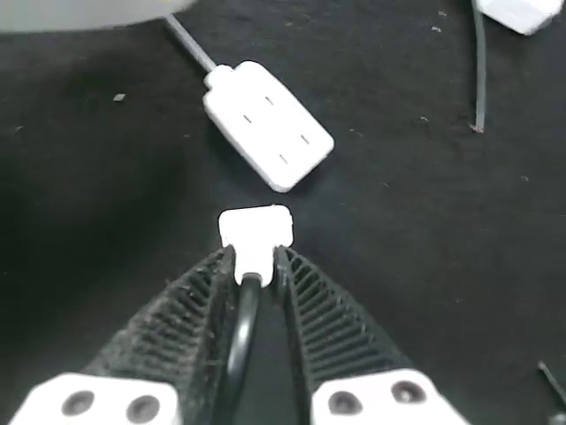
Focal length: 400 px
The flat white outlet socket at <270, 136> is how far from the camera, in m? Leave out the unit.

0.161

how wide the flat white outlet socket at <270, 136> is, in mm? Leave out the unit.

32

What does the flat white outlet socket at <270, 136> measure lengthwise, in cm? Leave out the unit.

5.9

